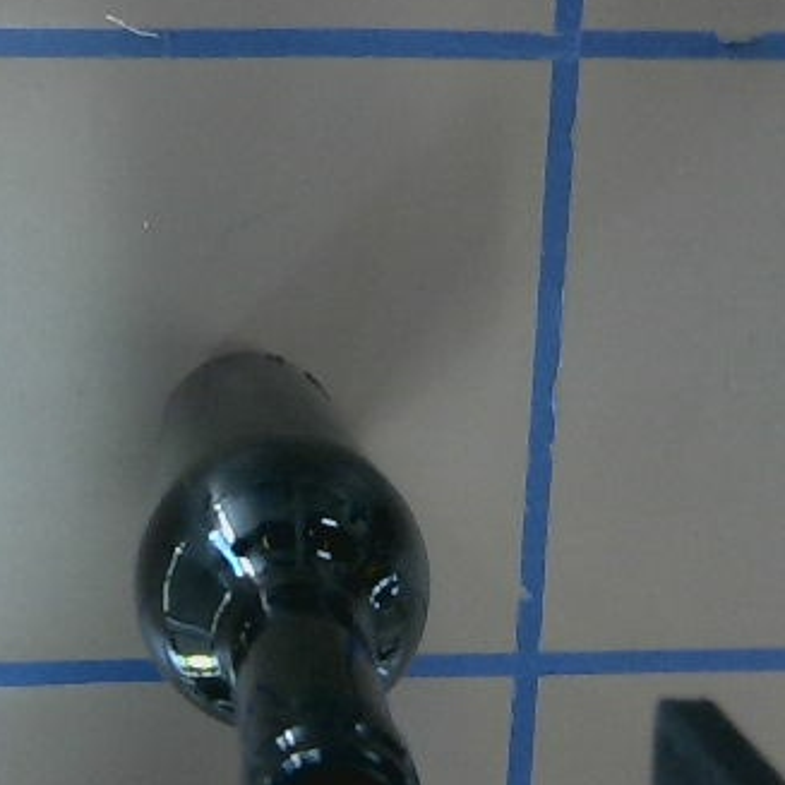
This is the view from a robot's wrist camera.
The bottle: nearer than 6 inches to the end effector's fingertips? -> yes
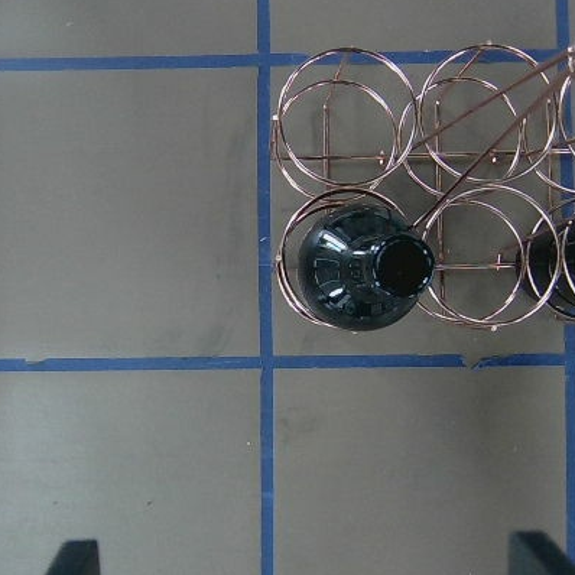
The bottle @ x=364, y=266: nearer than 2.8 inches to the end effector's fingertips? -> no
